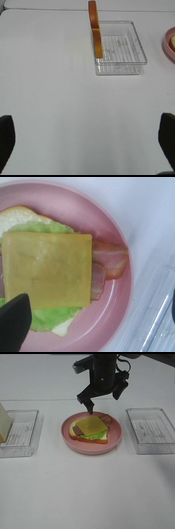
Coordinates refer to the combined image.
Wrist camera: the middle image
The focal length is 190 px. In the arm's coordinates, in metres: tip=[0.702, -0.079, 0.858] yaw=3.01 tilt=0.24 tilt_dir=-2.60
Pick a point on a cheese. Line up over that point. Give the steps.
Cheese: pixel (46, 269)
Going straight down, the gripper lands at: (83, 268)
Gap right in the picture ≈ -0.036 m
Gap up in the picture ≈ 0.001 m
Picture right, in the arm's axes = (cos(yaw), sin(yaw)) = (cos(3.01), sin(3.01)) = (-0.991, 0.131)
Picture up, in the arm's axes = (-sin(yaw), cos(yaw)) = (-0.131, -0.991)
Move = gap right · picture right + gap up · picture up = -0.036 · (-0.991, 0.131) + 0.001 · (-0.131, -0.991) = (0.036, -0.006) m
New position = tip + move = (0.702, -0.079) + (0.036, -0.006) = (0.738, -0.085) m
Length of the move = √(0.036² + (-0.006)²) = 0.036 m
Lined up already (within 0.02 m)? 0.036 ≥ 0.02, so no
